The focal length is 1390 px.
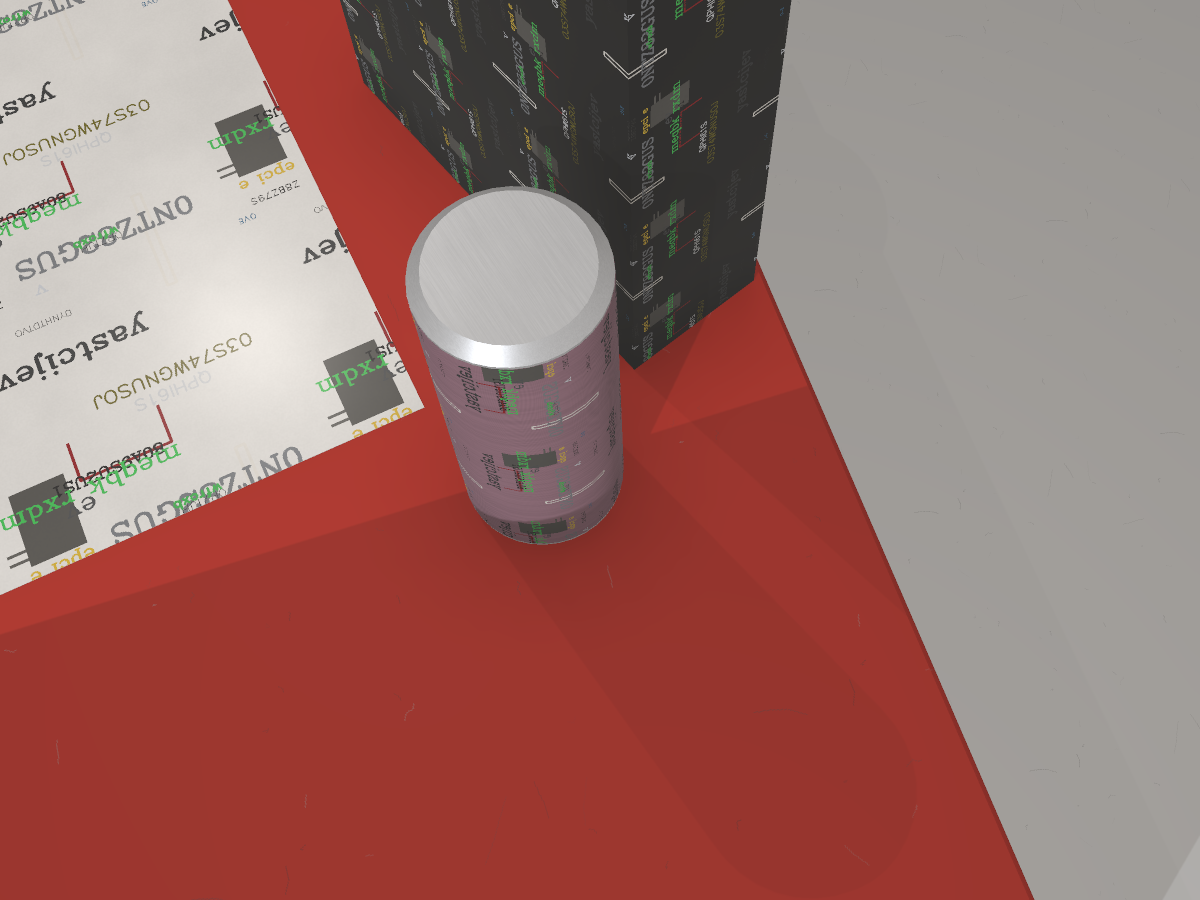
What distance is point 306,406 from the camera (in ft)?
1.58

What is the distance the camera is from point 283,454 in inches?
18.73

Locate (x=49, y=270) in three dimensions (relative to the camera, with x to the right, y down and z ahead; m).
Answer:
(-0.201, -0.066, 0.509)

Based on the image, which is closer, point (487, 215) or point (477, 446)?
point (487, 215)

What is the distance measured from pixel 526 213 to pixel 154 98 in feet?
0.83

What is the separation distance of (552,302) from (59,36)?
1.045 feet

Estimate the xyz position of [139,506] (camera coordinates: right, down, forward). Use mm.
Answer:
(-155, 19, 470)

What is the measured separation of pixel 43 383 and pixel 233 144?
0.12m

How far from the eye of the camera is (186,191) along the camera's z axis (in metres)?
0.52

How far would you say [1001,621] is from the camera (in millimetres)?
1331

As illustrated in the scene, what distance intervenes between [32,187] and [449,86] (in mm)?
178

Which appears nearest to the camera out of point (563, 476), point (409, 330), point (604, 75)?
point (604, 75)

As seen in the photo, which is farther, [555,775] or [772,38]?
[555,775]

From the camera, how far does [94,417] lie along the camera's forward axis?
48.4 centimetres

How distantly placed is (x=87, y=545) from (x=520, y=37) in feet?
0.73

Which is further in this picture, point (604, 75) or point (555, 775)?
point (555, 775)

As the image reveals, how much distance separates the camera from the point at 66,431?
0.48 meters

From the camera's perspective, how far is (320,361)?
0.49m

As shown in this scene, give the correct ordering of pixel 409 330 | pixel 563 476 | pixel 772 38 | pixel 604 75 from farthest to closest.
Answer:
1. pixel 409 330
2. pixel 563 476
3. pixel 772 38
4. pixel 604 75

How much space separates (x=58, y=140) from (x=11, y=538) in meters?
0.16

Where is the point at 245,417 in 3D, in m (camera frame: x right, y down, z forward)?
(-0.123, -0.011, 0.482)

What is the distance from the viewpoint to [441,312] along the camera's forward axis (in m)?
0.34

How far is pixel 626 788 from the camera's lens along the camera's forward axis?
427mm
